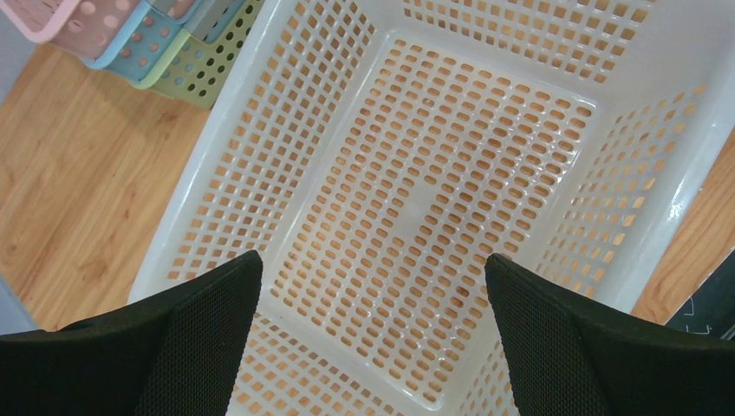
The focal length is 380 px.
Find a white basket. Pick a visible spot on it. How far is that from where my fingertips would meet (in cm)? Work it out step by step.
Where the fingertips would meet: at (372, 258), depth ~ 14.9 cm
White basket: at (439, 132), depth ~ 31.5 cm
Ahead = object depth - fingertip depth = 31.5 - 14.9 = 16.6 cm
Right of the fingertips ~ 5.6 cm
Down from the fingertips ~ -8.5 cm
Total distance = sqrt(ahead**2 + right**2 + down**2) = sqrt(16.6**2 + 5.6**2 + (-8.5)**2) = 19.5 cm
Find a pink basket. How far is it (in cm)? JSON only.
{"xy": [77, 25], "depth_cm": 24.0}
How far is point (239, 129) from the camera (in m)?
0.266
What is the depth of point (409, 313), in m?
0.309
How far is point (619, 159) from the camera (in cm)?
22.9
